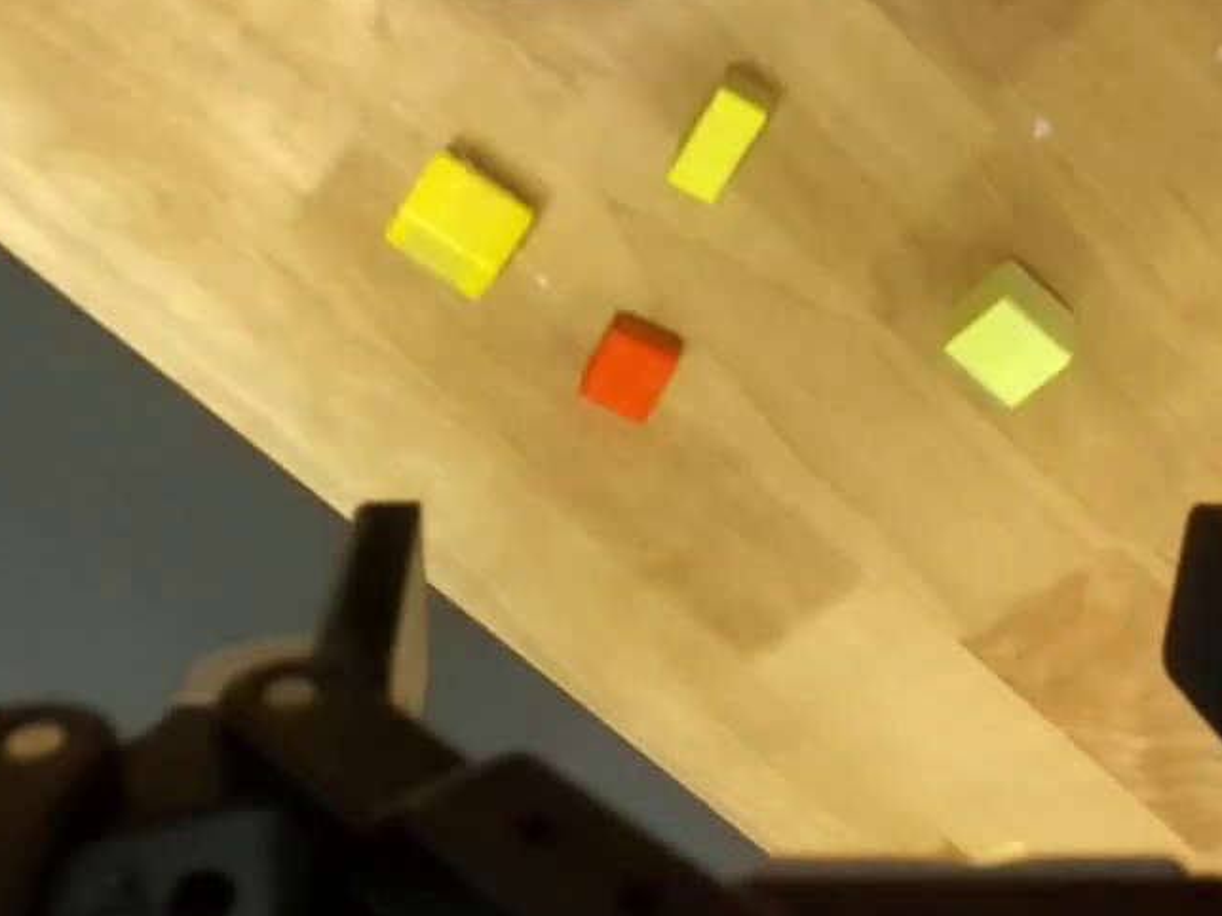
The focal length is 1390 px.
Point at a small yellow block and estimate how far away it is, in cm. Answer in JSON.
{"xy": [1008, 348], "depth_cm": 47.5}
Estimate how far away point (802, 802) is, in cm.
63.4
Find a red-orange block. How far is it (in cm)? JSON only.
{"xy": [637, 358], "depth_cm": 51.6}
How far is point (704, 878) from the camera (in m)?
0.086
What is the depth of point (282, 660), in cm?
11.7
